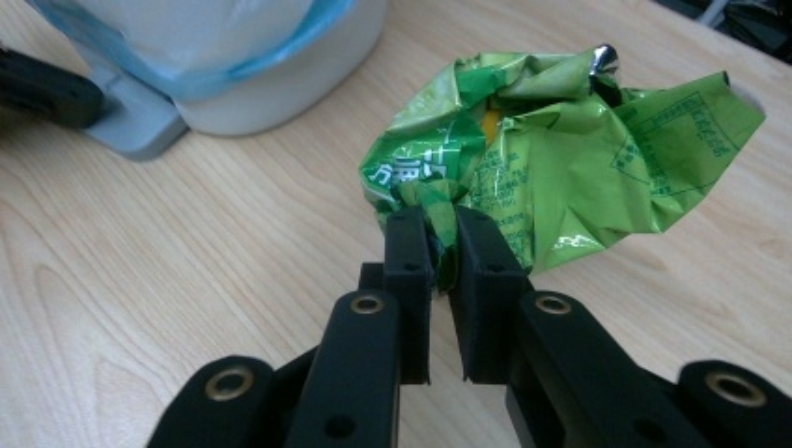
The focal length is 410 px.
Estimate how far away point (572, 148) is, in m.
0.121
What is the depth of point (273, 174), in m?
0.225
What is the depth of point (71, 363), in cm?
16.6
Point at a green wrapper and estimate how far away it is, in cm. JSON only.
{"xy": [583, 159], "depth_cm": 12.1}
